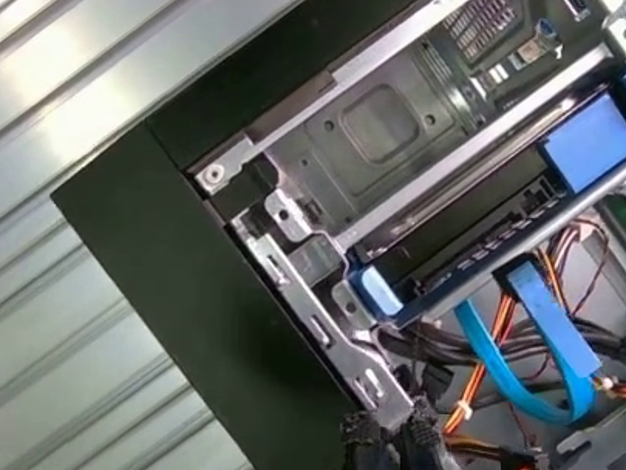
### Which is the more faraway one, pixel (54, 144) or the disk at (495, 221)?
pixel (54, 144)

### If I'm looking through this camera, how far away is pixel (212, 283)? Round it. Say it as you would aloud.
seven inches

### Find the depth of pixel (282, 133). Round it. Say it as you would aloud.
seven inches

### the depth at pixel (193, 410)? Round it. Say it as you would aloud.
fourteen inches

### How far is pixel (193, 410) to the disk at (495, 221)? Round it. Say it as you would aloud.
nine inches

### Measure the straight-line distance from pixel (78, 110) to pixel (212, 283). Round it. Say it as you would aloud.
nine inches

